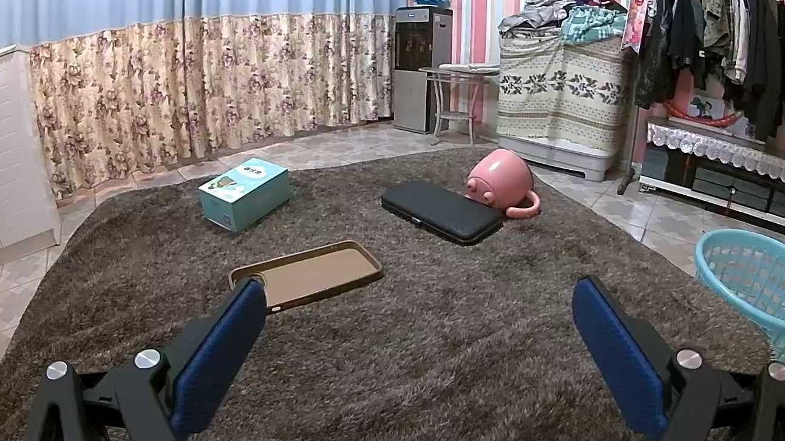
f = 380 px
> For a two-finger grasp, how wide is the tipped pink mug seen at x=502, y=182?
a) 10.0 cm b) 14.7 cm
a)
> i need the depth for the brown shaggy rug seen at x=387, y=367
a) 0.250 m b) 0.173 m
a)
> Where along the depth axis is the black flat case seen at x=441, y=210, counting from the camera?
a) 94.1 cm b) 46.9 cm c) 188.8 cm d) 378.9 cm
b)
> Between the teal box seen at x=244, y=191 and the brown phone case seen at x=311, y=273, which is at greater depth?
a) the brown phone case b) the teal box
b)
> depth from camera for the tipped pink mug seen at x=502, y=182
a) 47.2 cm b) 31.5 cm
a)
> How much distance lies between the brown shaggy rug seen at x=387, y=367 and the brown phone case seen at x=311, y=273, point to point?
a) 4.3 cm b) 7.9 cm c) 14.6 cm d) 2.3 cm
c)
